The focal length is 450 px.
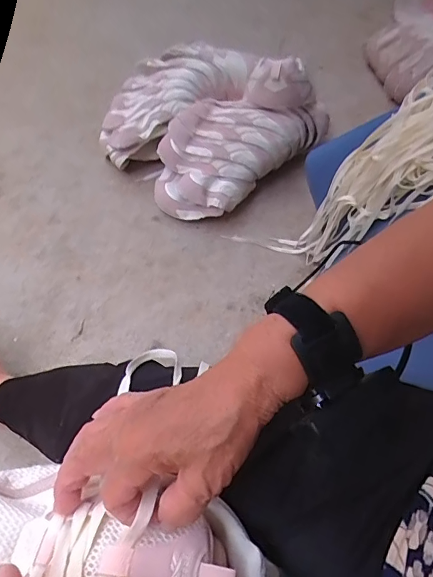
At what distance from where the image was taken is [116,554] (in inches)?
10.48

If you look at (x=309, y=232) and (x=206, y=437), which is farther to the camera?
(x=309, y=232)

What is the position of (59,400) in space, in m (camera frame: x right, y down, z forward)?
(-0.158, 0.113, 0.454)

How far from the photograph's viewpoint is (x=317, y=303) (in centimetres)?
26.3

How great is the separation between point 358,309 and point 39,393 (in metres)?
0.40

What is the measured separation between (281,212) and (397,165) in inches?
14.95

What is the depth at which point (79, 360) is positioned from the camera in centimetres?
76.0

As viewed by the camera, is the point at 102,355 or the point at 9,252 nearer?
the point at 102,355

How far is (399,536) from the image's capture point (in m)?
0.28

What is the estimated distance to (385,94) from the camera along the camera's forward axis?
1.18m

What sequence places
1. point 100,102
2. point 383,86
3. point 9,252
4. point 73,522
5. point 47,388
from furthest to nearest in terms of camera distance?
1. point 383,86
2. point 100,102
3. point 9,252
4. point 47,388
5. point 73,522

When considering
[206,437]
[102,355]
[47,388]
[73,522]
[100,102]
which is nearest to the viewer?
[206,437]

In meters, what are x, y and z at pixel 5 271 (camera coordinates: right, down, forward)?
(-0.389, -0.031, 0.830)

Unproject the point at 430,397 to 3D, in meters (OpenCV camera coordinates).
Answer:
(0.175, 0.089, 0.367)

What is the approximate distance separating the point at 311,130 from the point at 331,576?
82.6 centimetres

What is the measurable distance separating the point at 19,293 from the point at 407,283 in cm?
72.5

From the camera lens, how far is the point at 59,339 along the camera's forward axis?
2.548ft

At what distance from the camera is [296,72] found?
0.84m

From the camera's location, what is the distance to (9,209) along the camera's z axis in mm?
885

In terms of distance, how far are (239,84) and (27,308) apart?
60.7 cm

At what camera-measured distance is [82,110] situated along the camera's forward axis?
1008 mm

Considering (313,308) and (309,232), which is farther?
(309,232)

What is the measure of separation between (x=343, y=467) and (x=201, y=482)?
0.375ft
